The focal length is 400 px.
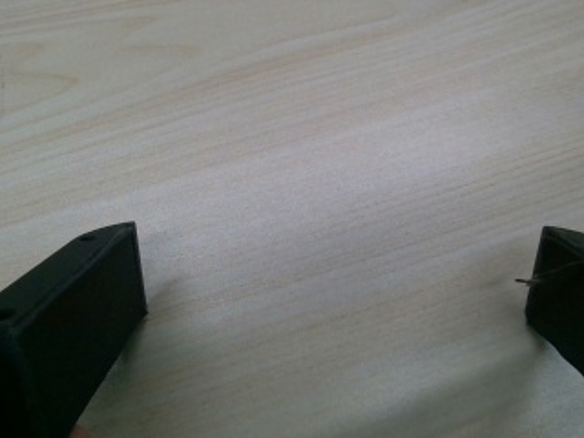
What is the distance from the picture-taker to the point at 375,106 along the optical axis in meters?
0.13

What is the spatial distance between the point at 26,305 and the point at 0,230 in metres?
0.07

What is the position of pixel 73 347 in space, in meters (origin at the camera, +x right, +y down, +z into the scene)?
(-0.036, 0.021, 0.066)

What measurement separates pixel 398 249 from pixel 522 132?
58mm

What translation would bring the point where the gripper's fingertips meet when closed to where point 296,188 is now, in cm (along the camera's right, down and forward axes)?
(-1.0, -1.6, 0.2)

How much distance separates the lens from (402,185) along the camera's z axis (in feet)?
0.38

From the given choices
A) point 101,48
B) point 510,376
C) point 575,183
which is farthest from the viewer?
point 101,48

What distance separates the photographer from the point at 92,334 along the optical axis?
0.07 m

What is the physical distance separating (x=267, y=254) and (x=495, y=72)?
100 millimetres

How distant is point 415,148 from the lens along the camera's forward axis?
0.395 feet

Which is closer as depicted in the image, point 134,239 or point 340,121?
point 134,239

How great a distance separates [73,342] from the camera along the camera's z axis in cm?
6.6

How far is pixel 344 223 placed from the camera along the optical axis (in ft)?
0.36

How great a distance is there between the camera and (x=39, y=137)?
4.92 inches

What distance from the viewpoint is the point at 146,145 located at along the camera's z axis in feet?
0.40

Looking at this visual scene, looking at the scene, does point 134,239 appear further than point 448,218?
No

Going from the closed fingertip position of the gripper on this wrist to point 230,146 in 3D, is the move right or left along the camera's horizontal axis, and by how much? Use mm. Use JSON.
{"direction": "left", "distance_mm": 30}

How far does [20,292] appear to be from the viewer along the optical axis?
0.06m

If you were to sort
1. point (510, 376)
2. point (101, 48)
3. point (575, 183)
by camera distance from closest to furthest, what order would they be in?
point (510, 376), point (575, 183), point (101, 48)

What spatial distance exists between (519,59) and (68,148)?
0.501 feet

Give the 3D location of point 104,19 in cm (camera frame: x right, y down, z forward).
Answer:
(-7.0, -7.5, 14.8)

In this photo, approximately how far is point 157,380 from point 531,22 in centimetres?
17.1

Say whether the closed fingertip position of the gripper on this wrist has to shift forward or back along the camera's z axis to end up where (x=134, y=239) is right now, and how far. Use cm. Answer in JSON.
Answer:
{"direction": "back", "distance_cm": 3.1}

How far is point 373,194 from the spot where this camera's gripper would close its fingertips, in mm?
19

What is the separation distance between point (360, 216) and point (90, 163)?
0.08m

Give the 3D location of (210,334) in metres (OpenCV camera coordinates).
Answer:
(-0.020, 0.029, 0.099)
